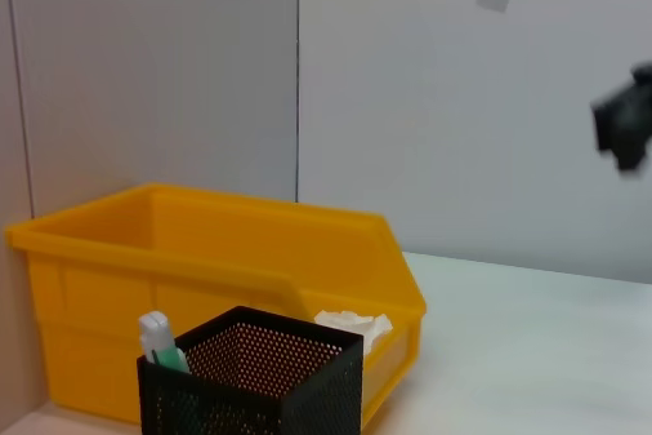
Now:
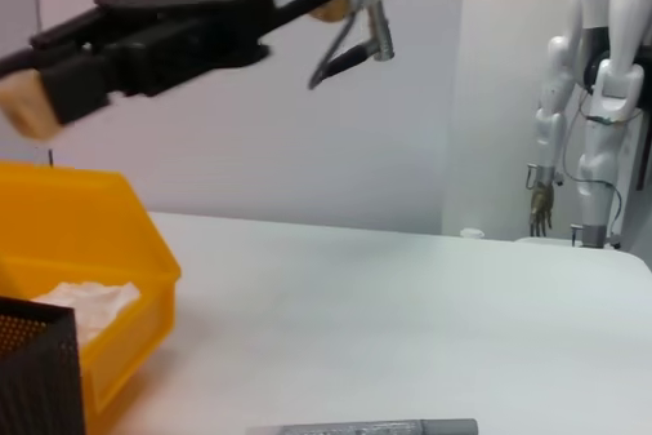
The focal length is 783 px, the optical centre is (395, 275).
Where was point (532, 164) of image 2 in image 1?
out of view
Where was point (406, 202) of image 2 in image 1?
[629, 250]
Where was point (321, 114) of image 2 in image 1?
[548, 161]
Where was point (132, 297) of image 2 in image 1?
[385, 328]
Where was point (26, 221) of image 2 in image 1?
[297, 253]
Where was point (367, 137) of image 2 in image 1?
[594, 184]
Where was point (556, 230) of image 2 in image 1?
out of view
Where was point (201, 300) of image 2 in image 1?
[433, 334]
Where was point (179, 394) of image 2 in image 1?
[421, 421]
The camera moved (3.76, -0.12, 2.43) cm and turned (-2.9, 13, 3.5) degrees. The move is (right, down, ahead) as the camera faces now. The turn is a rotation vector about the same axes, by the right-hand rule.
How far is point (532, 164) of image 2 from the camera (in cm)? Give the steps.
Same point in image 1: out of view, so can't triangulate
Depth ≈ 239.7 cm
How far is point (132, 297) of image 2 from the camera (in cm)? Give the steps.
Same point in image 1: (385, 328)
Lens distortion: small
Without the rotation = (385, 328) rotated by (2.9, -13, -3.5) degrees = (206, 295)
Parallax in x = 206 - 132 = 74 px
Pixels from centre = 206 - 395 = -189 px
Depth = (focal length * move right - pixels from centre * move ahead) / parallax = (783 * 3.76 - (-189) * 2.43) / 74 = (2944.08 - (-459.27)) / 74 = 3403.35 / 74 = 46.0 cm
